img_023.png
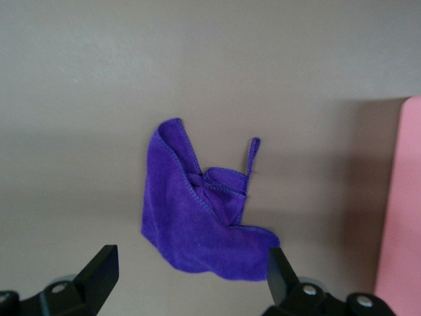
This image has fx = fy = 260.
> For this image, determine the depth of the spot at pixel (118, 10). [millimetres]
275 mm
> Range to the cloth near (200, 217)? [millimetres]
297 mm
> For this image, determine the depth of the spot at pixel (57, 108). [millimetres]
301 mm
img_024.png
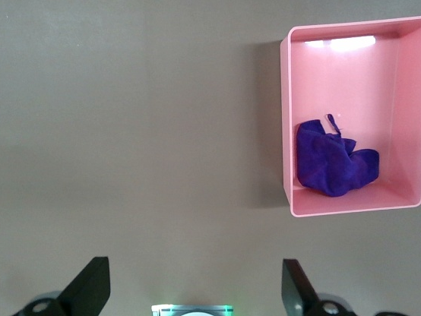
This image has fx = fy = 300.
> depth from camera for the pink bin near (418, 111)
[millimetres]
503 mm
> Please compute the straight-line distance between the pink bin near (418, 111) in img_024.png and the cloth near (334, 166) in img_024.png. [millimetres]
169 mm
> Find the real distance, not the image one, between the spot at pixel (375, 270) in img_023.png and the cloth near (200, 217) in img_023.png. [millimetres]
235 mm
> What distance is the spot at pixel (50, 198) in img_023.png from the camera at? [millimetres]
325 mm
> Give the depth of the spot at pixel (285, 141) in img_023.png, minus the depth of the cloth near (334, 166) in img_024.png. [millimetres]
-251 mm
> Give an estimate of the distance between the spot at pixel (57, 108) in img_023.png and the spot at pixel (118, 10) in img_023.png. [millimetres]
133 mm
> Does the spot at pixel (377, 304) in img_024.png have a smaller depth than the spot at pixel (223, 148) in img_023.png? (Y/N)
N
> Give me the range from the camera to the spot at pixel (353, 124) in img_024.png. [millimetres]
577 mm
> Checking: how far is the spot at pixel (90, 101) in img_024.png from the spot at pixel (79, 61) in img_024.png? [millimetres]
73 mm
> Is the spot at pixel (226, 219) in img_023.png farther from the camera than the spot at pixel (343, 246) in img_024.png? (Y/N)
N
